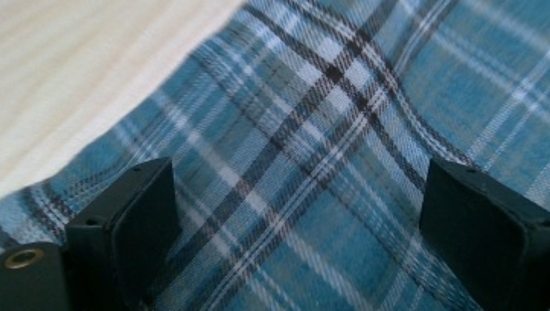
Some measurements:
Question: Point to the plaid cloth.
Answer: (x=314, y=168)

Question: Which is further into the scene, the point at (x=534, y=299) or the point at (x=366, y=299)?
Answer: the point at (x=366, y=299)

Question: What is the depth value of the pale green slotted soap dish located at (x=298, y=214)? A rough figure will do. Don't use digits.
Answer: not found

